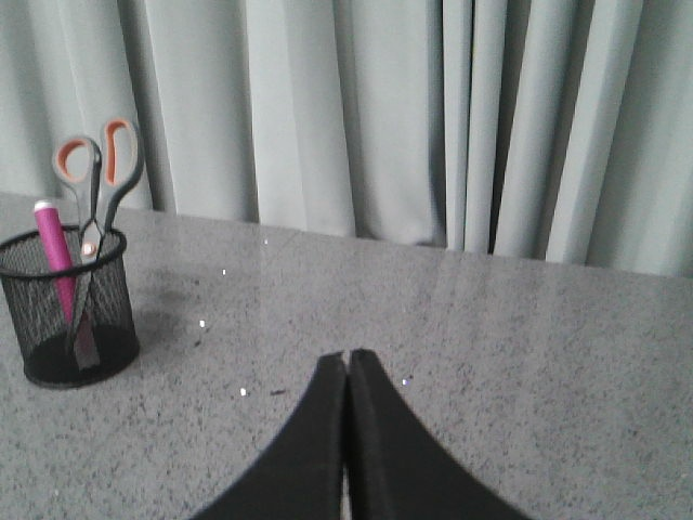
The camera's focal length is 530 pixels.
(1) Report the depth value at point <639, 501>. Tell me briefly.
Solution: Maybe 31.9 cm.
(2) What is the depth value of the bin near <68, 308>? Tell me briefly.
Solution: Roughly 37.6 cm from the viewpoint.
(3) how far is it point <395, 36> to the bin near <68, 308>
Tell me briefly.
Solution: About 43.1 cm.
